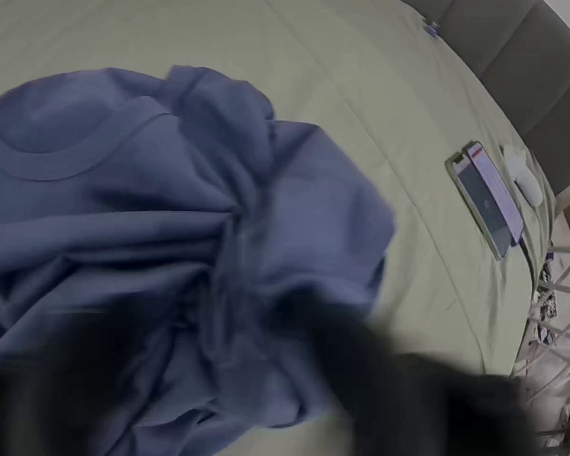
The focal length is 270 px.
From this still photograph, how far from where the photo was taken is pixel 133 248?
10.9cm

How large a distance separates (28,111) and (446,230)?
36.2cm

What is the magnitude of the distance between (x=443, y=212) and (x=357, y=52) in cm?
24.7

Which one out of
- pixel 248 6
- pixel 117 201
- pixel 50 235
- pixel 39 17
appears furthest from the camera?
pixel 248 6

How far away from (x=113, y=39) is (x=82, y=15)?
8.2 centimetres

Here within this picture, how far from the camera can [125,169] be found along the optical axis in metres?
0.112

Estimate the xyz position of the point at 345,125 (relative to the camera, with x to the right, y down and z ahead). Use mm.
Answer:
(63, -97, 251)

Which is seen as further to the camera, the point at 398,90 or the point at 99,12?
the point at 398,90

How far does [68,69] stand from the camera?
0.151 meters

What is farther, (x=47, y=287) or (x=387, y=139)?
(x=387, y=139)

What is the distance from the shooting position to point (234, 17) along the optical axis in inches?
10.27

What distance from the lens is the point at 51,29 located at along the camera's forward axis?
15.5 centimetres

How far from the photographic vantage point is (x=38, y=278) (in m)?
0.086

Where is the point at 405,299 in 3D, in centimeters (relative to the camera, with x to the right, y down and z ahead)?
(9.8, 6.0, 20.7)

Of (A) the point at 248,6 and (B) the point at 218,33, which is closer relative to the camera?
(B) the point at 218,33

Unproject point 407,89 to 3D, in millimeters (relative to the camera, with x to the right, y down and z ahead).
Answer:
(191, -189, 342)

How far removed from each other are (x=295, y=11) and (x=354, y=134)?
0.808 ft

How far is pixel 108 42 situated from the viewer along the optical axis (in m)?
0.177

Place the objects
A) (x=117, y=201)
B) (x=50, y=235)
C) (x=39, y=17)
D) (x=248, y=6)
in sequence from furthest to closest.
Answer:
1. (x=248, y=6)
2. (x=39, y=17)
3. (x=117, y=201)
4. (x=50, y=235)

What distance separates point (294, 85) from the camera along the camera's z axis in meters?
0.245

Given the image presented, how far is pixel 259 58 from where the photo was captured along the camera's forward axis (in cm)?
24.2

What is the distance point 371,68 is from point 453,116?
0.178m

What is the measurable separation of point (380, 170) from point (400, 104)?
13.7cm
